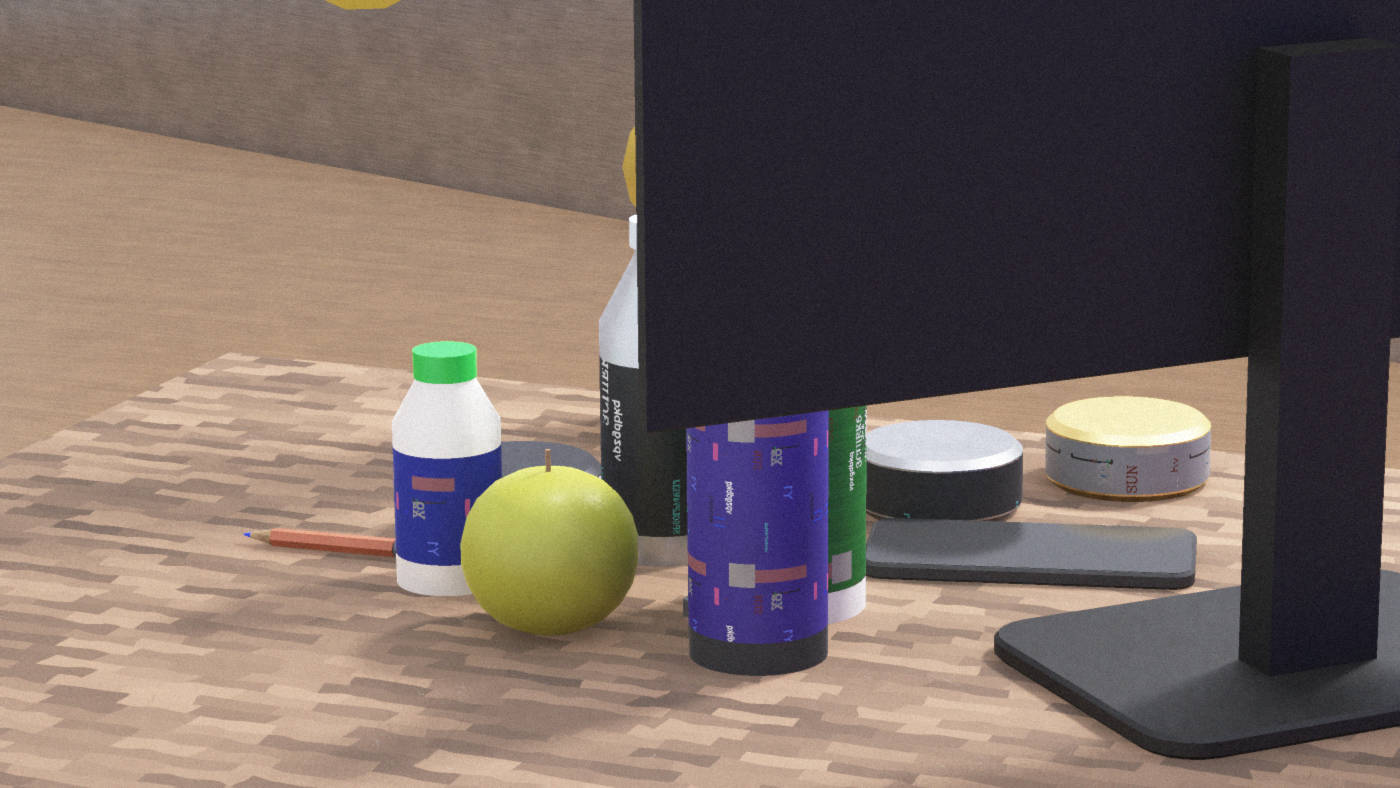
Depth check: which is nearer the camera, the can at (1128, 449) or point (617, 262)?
The can at (1128, 449).
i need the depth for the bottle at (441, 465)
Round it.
1.7 m.
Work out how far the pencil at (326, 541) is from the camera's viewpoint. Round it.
1.8 m.
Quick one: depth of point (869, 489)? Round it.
1.8 m.
